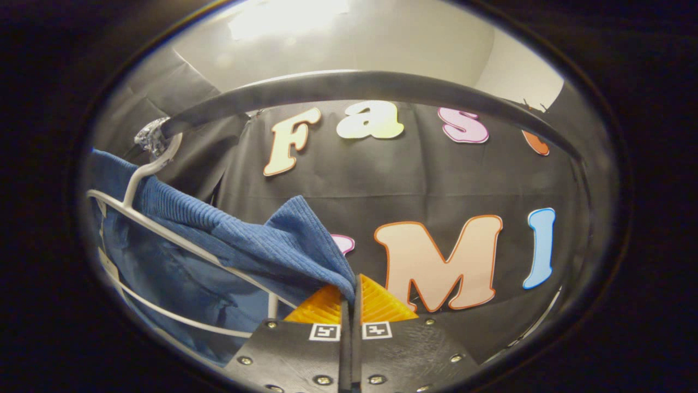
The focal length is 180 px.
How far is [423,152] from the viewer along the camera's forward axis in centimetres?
50.4

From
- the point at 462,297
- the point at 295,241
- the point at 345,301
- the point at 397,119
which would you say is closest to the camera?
the point at 345,301

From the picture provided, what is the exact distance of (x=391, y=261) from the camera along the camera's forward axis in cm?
41.5

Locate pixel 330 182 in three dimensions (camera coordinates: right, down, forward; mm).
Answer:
(-65, -67, 557)

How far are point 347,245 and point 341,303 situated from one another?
1.258ft

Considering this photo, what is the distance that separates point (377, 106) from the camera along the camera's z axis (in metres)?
0.62

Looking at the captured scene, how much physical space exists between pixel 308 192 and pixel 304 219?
1.523ft

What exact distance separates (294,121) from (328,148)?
295mm

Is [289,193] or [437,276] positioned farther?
[289,193]

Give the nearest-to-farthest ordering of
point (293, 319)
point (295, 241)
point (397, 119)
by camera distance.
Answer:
point (293, 319) → point (295, 241) → point (397, 119)

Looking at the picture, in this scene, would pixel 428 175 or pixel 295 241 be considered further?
pixel 428 175

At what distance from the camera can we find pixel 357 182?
0.53m

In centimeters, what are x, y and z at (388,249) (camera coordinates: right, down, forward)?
(9.7, 14.3, 43.1)

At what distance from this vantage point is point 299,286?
130mm

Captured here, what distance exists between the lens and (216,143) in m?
0.63

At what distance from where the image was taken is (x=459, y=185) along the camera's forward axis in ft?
1.43

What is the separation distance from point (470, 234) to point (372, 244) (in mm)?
270

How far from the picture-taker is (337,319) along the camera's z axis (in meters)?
0.07

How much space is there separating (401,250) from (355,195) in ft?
0.73

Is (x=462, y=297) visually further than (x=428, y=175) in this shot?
No

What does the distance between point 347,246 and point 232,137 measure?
872mm

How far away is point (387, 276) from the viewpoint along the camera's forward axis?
1.325ft

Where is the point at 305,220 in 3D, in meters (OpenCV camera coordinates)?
(-0.031, 0.015, 0.117)
